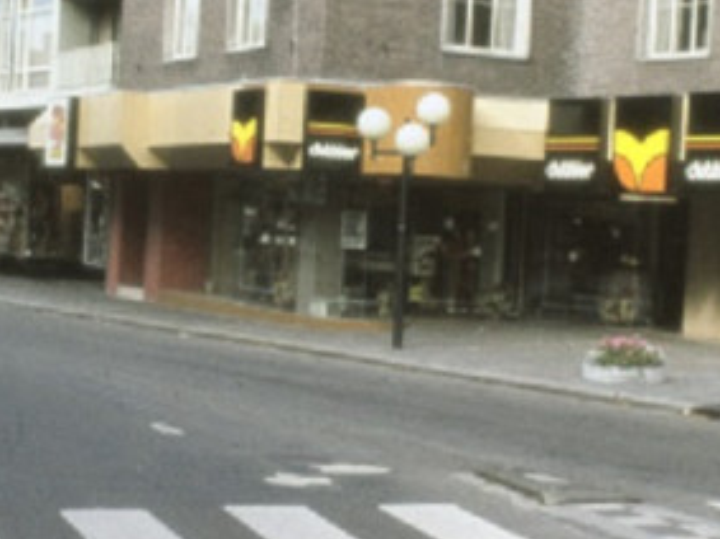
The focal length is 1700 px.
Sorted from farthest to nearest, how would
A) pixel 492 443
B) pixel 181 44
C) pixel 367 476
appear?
pixel 181 44 > pixel 492 443 > pixel 367 476

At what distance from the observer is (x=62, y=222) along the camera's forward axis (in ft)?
139

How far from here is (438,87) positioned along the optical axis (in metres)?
26.8

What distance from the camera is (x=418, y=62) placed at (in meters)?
27.9

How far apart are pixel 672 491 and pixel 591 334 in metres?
15.8

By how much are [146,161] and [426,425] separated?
1785 cm

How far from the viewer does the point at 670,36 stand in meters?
26.7

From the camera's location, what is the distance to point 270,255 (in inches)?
1178

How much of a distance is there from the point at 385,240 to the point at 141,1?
27.3 feet

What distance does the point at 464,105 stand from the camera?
2690 centimetres

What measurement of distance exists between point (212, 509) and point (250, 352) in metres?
13.2

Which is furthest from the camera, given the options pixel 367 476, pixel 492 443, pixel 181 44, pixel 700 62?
pixel 181 44

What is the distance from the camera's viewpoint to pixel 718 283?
26210 millimetres

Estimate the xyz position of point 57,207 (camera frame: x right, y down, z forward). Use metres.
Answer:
(-7.64, -1.57, 42.42)

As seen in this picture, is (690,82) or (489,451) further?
(690,82)

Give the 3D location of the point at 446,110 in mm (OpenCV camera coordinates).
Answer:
(1216, -2259, 24208)

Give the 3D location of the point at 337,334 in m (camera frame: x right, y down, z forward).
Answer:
(-0.36, 0.99, 26.01)

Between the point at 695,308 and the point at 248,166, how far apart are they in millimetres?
7457

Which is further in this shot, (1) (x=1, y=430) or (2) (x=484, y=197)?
(2) (x=484, y=197)

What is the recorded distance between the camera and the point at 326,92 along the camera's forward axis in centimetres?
2683

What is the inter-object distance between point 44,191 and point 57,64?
148 inches

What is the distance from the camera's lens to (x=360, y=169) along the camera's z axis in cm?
2670

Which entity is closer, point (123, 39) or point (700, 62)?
point (700, 62)
